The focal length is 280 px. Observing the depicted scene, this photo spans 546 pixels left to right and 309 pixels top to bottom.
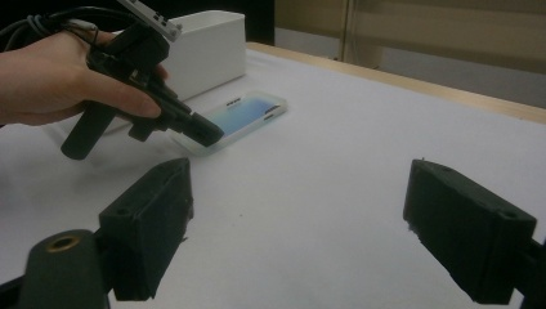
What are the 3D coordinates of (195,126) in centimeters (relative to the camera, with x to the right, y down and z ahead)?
(-8.3, -2.9, 30.0)

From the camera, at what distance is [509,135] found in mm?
315

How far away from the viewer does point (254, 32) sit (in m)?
1.41

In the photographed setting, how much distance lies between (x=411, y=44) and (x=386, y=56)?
50.7cm

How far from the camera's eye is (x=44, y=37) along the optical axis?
23.5 cm

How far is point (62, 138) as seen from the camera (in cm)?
36.1

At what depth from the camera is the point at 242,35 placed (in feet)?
1.46

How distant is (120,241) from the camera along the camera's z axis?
0.06 m

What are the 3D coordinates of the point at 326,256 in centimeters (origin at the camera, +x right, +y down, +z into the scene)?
(4.0, 7.7, 20.9)

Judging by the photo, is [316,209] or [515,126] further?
[515,126]

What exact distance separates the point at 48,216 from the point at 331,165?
0.27 m

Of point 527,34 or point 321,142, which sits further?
point 527,34

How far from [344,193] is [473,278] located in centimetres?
18.5

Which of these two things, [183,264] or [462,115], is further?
[462,115]

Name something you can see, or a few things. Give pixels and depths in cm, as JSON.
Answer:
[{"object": "case", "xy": [249, 112], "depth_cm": 38.4}, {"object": "long white bin", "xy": [210, 44], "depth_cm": 40.9}]

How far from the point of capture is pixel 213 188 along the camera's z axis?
10.72 inches

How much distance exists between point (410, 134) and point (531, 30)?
4.571ft

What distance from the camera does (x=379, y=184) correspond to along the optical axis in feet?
0.87
